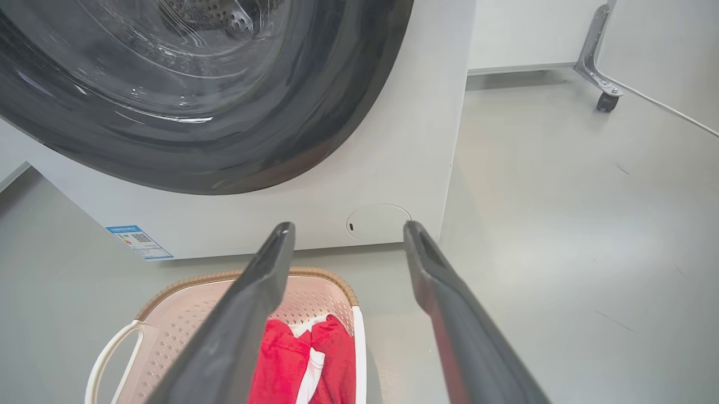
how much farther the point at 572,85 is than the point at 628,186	0.327 metres
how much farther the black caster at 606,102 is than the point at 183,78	0.446 metres
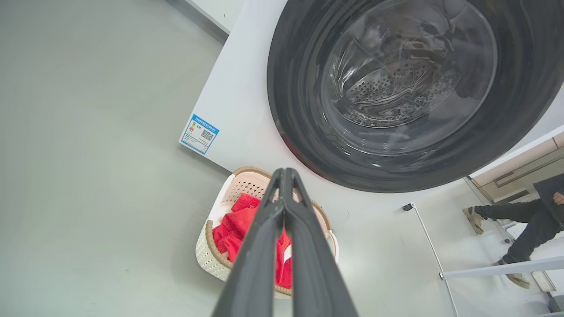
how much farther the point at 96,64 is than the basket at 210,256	0.186 metres
